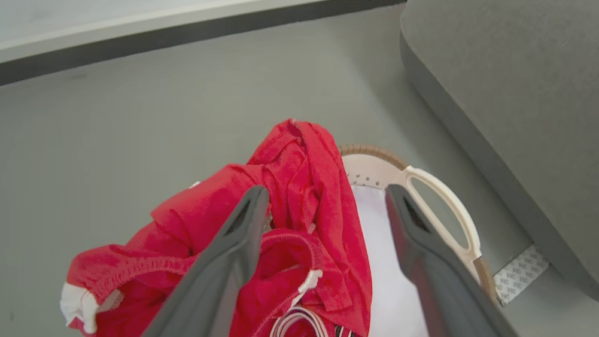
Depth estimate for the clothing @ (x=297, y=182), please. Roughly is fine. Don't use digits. Twenty-nine centimetres
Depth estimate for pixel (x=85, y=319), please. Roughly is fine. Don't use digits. Nineteen centimetres
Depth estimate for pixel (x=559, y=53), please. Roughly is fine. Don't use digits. Twenty-nine centimetres
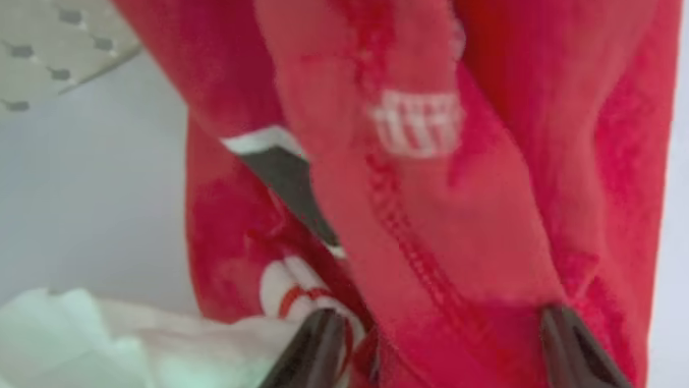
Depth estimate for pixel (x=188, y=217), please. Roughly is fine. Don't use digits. Fourteen centimetres
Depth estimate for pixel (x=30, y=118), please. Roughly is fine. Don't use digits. Fourteen centimetres
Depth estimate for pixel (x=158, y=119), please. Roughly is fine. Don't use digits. Fourteen centimetres
